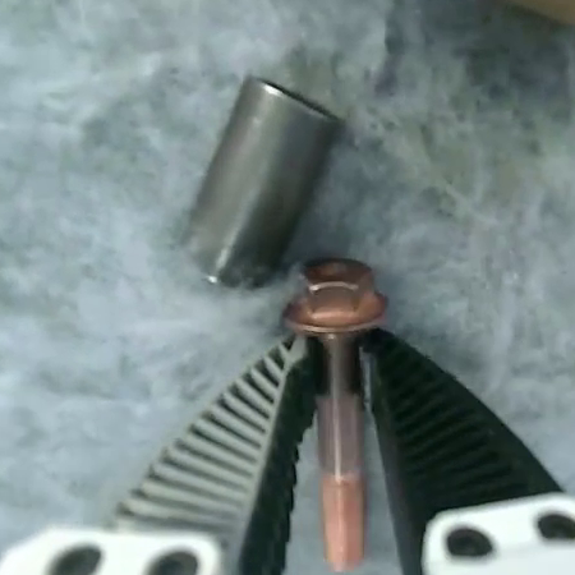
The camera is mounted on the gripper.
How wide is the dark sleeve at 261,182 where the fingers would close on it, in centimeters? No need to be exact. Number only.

2

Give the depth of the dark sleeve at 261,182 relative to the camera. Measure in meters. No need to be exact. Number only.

0.10

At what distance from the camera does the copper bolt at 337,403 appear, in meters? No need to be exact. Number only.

0.11

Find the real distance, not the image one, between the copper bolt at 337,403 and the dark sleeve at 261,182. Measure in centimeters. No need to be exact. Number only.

5

